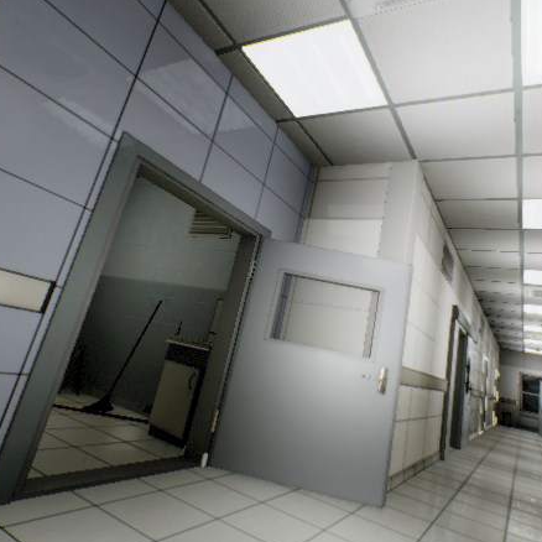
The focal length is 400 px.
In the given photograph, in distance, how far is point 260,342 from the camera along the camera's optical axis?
12.1 ft

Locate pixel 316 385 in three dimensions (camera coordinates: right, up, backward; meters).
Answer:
(0.41, -0.98, -3.54)

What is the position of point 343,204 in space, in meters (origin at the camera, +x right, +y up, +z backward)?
(0.85, 0.78, -4.49)

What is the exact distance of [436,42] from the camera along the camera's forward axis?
256cm

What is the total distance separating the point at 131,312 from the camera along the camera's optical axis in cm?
578

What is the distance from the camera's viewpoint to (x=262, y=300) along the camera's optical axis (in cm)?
376

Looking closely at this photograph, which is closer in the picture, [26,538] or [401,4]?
[26,538]

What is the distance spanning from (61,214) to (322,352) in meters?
2.32

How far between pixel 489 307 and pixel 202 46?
1009 cm

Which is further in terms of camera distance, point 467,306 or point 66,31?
point 467,306

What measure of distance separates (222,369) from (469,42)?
3.28m

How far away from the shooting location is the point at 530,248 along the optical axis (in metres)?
5.76

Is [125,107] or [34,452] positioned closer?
[34,452]

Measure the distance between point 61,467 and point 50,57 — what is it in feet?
8.65

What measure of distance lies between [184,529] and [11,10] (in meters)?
2.94

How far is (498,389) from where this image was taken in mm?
18323

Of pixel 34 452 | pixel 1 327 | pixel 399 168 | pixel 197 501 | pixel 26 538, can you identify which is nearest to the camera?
pixel 26 538

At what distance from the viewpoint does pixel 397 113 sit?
11.2 ft

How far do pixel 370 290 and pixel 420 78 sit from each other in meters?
1.89

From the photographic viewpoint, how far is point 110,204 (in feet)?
8.54

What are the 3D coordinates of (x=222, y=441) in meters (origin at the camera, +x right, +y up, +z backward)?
(-0.39, -1.41, -3.55)

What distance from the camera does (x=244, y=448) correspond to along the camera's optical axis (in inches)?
138

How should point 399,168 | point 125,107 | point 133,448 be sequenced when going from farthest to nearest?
point 399,168 → point 133,448 → point 125,107
